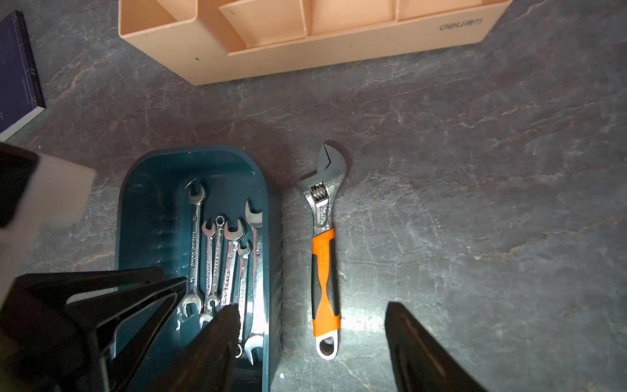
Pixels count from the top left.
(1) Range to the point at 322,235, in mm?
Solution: 227 mm
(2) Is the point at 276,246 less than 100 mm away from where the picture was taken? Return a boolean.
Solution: False
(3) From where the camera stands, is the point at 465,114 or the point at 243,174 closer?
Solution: The point at 465,114
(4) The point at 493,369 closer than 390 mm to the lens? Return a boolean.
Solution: True
